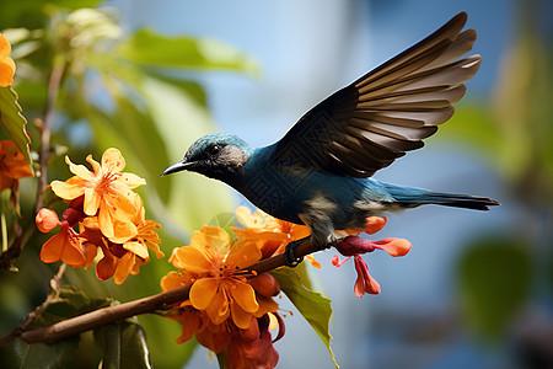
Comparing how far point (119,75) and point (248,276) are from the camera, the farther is point (119,75).
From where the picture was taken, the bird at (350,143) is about 11.6 inches away.
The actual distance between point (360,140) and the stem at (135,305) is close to 3.6 inches.
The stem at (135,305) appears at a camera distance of 10.7 inches.
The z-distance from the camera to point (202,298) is 10.8 inches.
